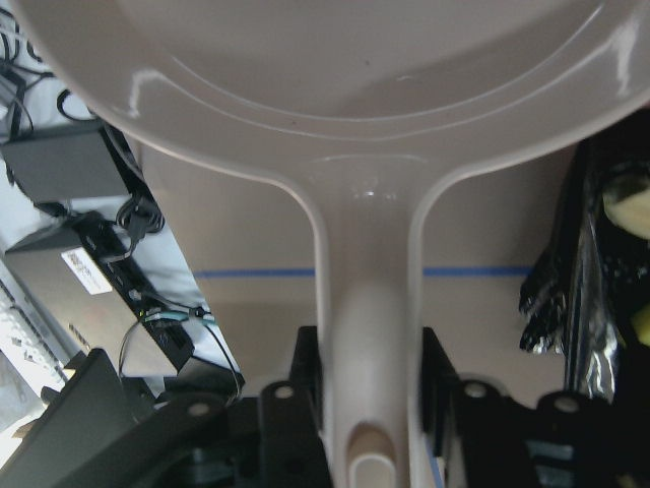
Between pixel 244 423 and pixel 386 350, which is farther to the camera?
pixel 386 350

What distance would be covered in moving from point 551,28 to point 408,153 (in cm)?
7.0

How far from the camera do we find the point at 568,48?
160mm

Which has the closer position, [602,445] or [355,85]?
[602,445]

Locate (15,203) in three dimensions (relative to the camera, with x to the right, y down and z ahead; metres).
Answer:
(-0.466, -0.056, 0.695)

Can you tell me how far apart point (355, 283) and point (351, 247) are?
0.41 inches

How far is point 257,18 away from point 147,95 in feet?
0.16

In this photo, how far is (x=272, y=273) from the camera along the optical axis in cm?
53.5

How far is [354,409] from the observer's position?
5.32 inches

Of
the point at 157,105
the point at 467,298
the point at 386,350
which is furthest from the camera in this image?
the point at 467,298

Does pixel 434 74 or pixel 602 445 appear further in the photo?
pixel 434 74

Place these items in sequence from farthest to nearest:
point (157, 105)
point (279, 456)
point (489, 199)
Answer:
point (489, 199) → point (157, 105) → point (279, 456)

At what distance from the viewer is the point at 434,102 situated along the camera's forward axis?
0.568 ft

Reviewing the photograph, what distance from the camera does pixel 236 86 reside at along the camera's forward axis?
178mm

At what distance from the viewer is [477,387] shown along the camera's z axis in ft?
0.36

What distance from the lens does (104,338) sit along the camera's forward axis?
0.84m

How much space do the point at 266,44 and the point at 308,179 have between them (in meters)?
0.07

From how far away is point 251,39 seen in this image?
17.4 cm

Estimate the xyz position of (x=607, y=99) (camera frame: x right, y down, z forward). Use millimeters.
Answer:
(79, -41, 136)

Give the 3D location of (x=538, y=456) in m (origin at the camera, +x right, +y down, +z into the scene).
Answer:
(0.044, 0.046, 0.100)

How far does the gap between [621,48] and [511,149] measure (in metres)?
0.05

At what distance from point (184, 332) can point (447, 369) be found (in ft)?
2.50

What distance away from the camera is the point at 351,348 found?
135 mm
